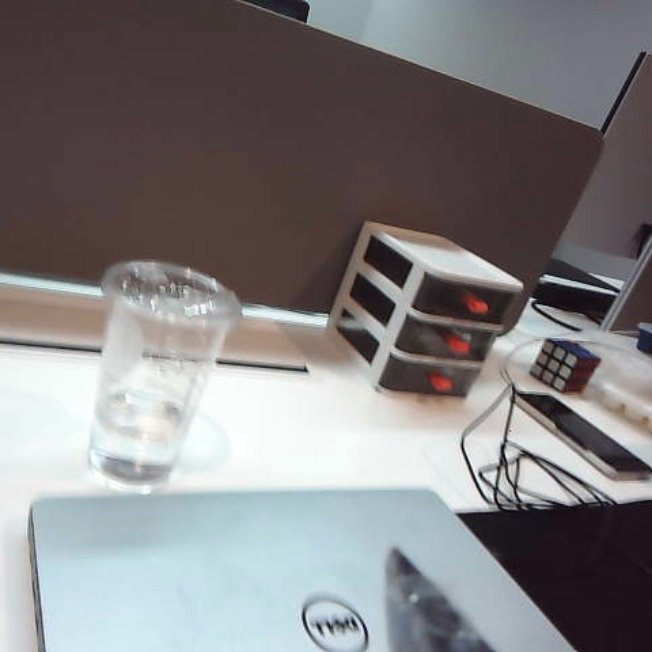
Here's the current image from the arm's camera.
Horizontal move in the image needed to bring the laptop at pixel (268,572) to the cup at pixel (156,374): left.
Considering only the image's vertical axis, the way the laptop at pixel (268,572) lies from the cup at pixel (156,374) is down.
